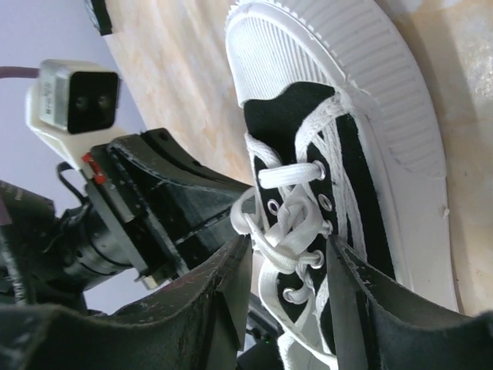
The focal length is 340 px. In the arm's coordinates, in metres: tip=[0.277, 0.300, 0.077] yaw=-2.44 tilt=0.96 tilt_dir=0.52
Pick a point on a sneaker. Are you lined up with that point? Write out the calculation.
Sneaker: at (344, 138)
Where the gripper would land if lowered vertically: (320, 222)
Gap right in the picture ≈ 0.004 m
Gap up in the picture ≈ 0.045 m
Picture right, in the arm's axes = (cos(yaw), sin(yaw)) = (cos(-2.44), sin(-2.44)) = (-0.764, -0.645)
Picture up, in the arm's axes = (-sin(yaw), cos(yaw)) = (0.645, -0.764)
Move = gap right · picture right + gap up · picture up = 0.004 · (-0.764, -0.645) + 0.045 · (0.645, -0.764) = (0.026, -0.037) m
Goal = tip + move = (0.277, 0.300) + (0.026, -0.037) = (0.303, 0.263) m
Length of the move = √(0.026² + (-0.037)²) = 0.045 m
Lined up (within 0.02 m)? 0.045 ≥ 0.02, so no
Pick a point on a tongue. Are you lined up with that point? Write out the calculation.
Tongue: at (275, 115)
Where the gripper would land if lowered vertically: (320, 222)
Gap right in the picture ≈ -0.038 m
Gap up in the picture ≈ 0.037 m
Picture right, in the arm's axes = (cos(yaw), sin(yaw)) = (cos(-2.44), sin(-2.44)) = (-0.764, -0.645)
Picture up, in the arm's axes = (-sin(yaw), cos(yaw)) = (0.645, -0.764)
Move = gap right · picture right + gap up · picture up = -0.038 · (-0.764, -0.645) + 0.037 · (0.645, -0.764) = (0.053, -0.004) m
Goal = tip + move = (0.277, 0.300) + (0.053, -0.004) = (0.330, 0.296) m
Length of the move = √(0.053² + (-0.004)²) = 0.053 m
Lined up (within 0.02 m)? 0.053 ≥ 0.02, so no
